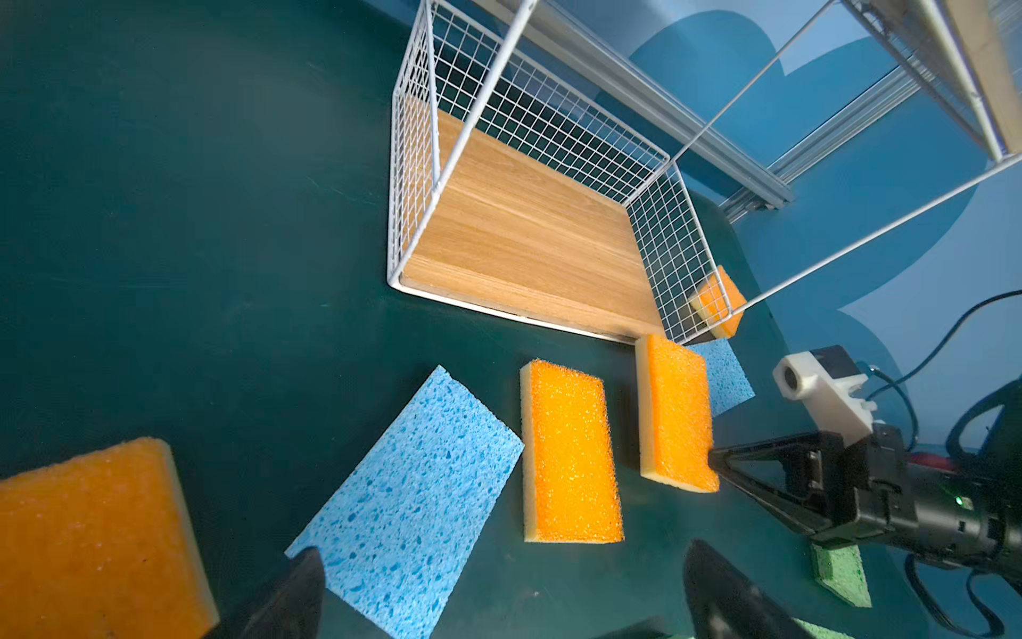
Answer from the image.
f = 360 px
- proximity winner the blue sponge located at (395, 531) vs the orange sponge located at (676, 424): the blue sponge
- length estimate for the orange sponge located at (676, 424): 112 mm
